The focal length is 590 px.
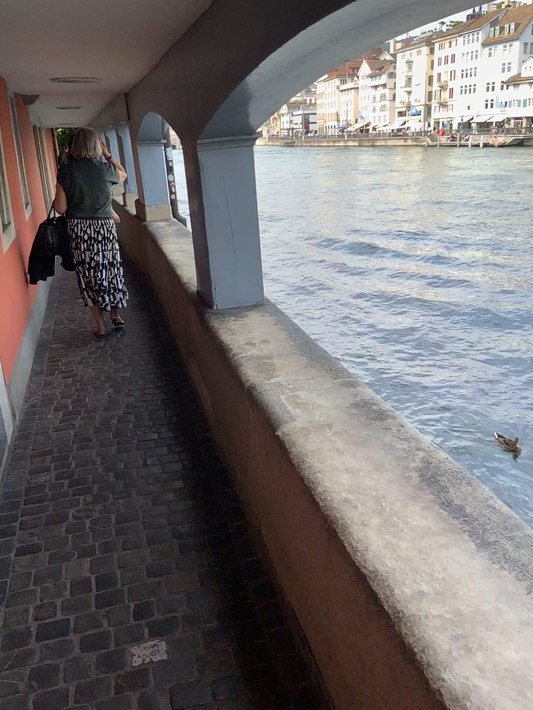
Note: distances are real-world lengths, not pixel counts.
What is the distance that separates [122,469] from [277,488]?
4.03 ft

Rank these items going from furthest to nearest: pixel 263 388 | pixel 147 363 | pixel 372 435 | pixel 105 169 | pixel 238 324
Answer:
pixel 105 169
pixel 147 363
pixel 238 324
pixel 263 388
pixel 372 435

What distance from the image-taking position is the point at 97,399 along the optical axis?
3695 millimetres

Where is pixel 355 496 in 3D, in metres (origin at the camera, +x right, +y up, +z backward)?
(0.23, -0.38, -1.49)

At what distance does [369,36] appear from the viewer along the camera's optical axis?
146 cm

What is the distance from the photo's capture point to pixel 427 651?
1046 millimetres

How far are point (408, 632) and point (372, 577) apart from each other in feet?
0.50

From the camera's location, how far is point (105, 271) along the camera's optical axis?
483 cm

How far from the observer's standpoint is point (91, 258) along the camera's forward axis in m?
4.77

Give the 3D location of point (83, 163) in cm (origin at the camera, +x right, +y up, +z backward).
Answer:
(-140, 141, -454)

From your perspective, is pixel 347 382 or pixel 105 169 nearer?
pixel 347 382

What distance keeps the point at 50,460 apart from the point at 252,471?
4.28 ft

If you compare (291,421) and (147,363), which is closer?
(291,421)

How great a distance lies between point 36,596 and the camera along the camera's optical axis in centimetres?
207

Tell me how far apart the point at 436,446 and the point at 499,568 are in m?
0.56

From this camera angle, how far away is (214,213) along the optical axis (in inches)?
120

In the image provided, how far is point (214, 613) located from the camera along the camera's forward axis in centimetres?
196

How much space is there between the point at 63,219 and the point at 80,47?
1857 millimetres

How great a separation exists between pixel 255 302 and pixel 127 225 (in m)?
2.24

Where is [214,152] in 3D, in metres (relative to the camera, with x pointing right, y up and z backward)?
(-0.26, 0.96, -2.93)

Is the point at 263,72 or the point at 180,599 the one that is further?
the point at 180,599

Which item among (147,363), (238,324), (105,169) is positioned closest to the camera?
(238,324)

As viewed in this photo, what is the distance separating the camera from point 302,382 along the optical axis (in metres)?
2.19
